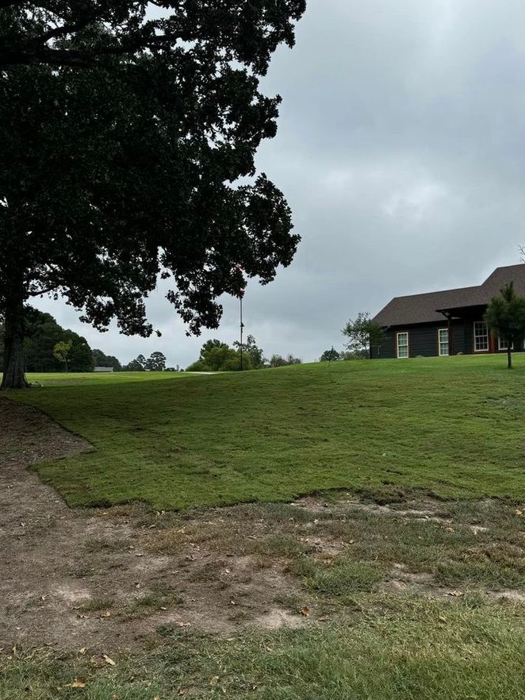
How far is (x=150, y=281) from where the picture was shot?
1563 cm

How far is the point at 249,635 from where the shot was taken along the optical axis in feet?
12.0

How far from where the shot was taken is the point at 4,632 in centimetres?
377

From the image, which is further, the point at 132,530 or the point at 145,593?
the point at 132,530

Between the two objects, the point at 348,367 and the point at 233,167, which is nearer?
the point at 233,167

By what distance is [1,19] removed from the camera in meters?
13.6

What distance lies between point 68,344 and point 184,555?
6156cm

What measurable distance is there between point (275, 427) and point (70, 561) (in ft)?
22.6

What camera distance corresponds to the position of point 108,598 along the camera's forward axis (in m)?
4.27

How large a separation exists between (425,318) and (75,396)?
84.9 ft

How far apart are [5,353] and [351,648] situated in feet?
82.4

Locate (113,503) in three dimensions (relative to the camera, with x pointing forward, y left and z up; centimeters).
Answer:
(689, 183, -189)

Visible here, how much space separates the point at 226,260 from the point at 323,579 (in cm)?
984

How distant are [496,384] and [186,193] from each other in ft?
31.7

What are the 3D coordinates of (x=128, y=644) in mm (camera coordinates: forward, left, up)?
(3557, 853, -1875)

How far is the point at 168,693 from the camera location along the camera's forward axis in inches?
118

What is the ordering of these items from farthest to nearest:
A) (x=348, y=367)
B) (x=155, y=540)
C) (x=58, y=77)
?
(x=348, y=367), (x=58, y=77), (x=155, y=540)

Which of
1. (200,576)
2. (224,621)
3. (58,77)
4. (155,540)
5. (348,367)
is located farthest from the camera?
(348,367)

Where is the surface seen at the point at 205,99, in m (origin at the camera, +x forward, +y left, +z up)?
(13.61, 1.39, 6.01)

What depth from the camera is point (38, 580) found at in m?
4.64

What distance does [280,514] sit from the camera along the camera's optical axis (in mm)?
6429

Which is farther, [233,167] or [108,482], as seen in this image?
[233,167]

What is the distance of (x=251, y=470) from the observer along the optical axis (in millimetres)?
8413
